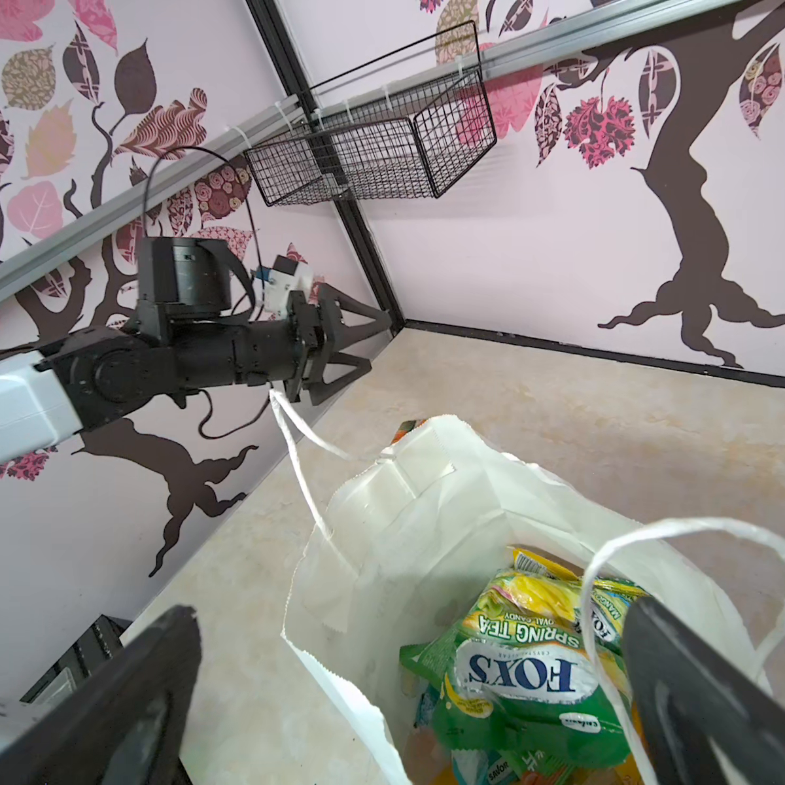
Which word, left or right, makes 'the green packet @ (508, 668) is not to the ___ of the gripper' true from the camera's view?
Left.
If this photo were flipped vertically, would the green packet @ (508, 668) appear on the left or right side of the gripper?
Right.
